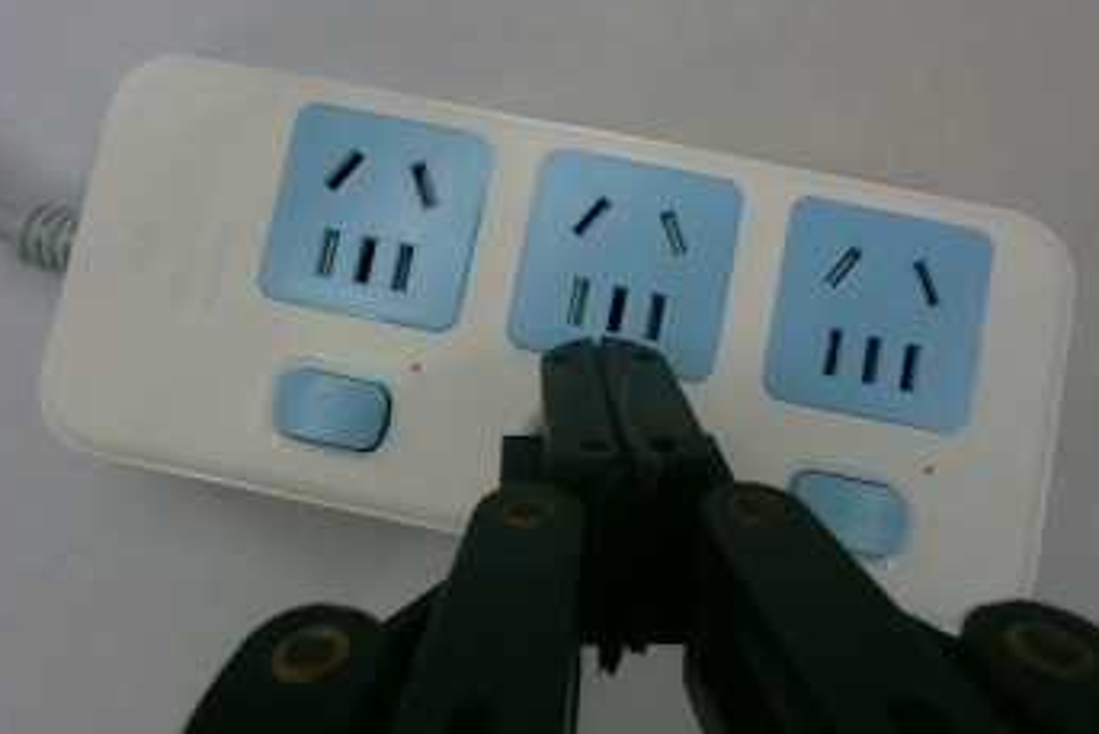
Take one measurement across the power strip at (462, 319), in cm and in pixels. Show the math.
True size: about 16.7 cm
Edge pixels: (75, 246), (1054, 432)
Size in the image = sqrt((1054 - 75)^2 + (432 - 246)^2) = 997 px
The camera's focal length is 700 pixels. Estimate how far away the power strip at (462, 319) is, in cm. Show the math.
Depth = focal length * true size / size in the image = 700 * 16.7 / 997 = 11.7 cm
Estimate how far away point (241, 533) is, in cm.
14.2
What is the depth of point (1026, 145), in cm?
14.5
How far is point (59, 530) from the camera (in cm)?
14.2
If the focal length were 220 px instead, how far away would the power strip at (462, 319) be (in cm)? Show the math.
Depth = focal length * true size / size in the image = 220 * 16.7 / 997 = 3.7 cm
